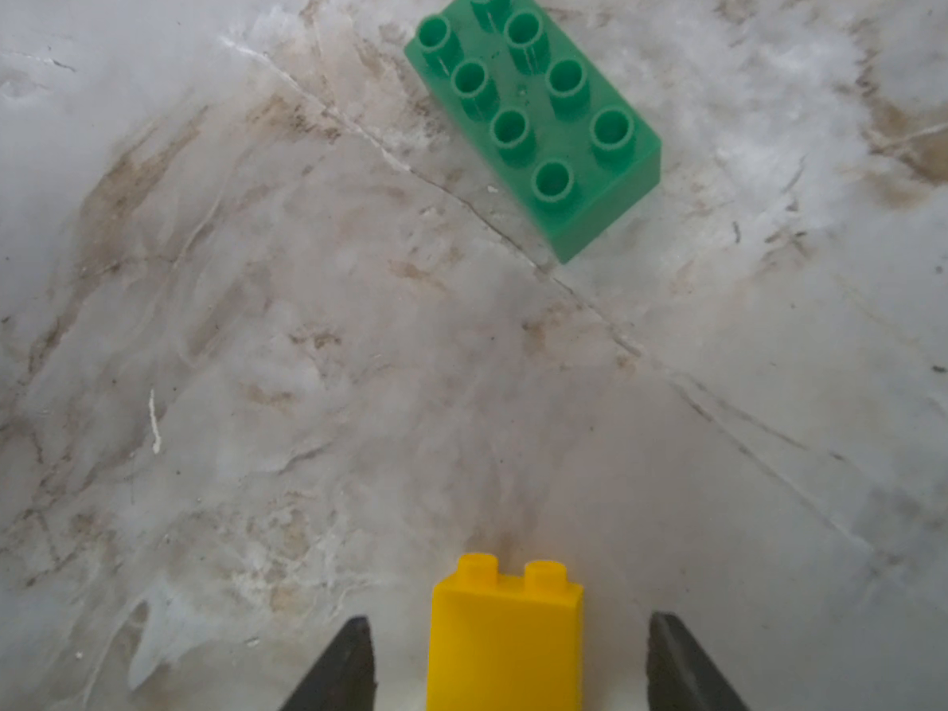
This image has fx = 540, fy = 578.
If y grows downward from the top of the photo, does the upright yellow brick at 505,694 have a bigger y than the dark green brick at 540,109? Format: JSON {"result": "yes"}
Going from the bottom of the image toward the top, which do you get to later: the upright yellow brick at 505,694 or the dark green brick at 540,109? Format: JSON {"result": "the dark green brick"}
